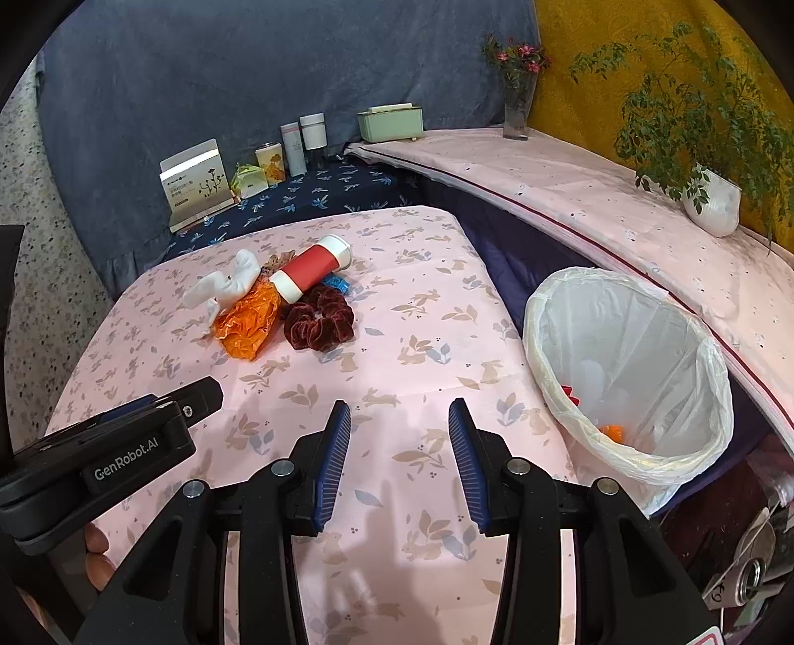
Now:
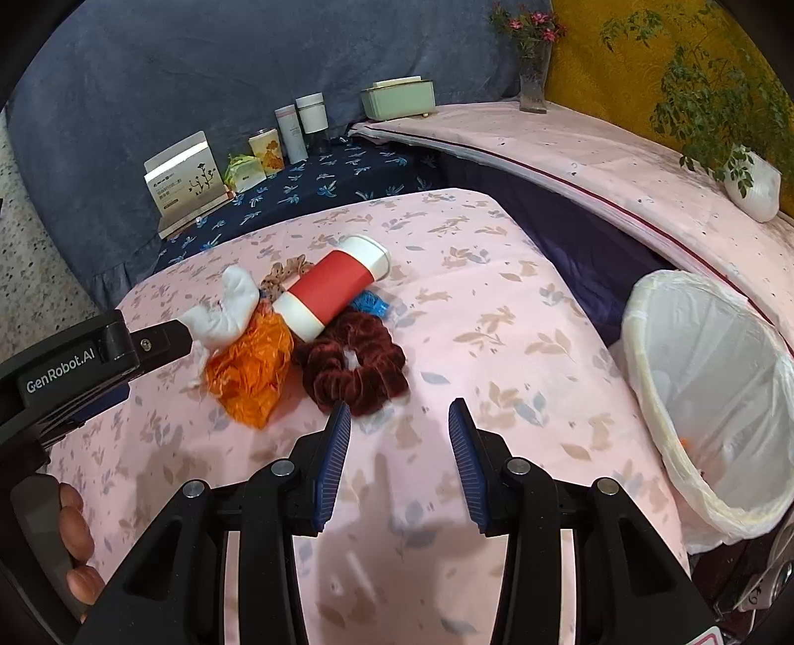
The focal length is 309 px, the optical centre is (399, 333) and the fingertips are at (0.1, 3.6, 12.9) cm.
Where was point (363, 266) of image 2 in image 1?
[332, 255]
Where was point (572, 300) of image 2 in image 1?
[490, 287]
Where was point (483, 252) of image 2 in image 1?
[427, 253]
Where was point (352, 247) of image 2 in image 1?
[326, 243]
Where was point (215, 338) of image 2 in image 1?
[227, 294]
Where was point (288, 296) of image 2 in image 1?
[280, 273]
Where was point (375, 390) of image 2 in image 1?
[330, 332]
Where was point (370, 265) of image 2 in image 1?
[337, 255]
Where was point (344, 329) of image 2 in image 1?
[315, 296]
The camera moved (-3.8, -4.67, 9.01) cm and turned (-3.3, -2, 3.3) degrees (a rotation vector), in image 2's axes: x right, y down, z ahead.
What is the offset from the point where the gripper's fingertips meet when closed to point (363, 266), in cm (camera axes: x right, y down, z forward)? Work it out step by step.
Match in image 1: (332, 255)
Lens distortion: too large to triangulate
Estimated depth ≈ 21.0 cm
Right of the camera ≈ -2.5 cm
Down from the camera ≈ -4.7 cm
Offset = (right, down, depth) - fingertips = (-2.5, -4.7, 21.0) - (0.1, 3.6, 12.9) = (-2.6, -8.3, 8.1) cm
If I closed now, would that point be between the fingertips? no
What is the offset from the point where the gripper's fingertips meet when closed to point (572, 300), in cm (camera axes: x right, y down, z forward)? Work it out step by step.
Match in image 1: (490, 287)
Lens distortion: too large to triangulate
Estimated depth ≈ 22.6 cm
Right of the camera ≈ 14.4 cm
Down from the camera ≈ -2.7 cm
Offset = (right, down, depth) - fingertips = (14.4, -2.7, 22.6) - (0.1, 3.6, 12.9) = (14.3, -6.3, 9.7) cm
If I closed now, would that point be between the fingertips? no
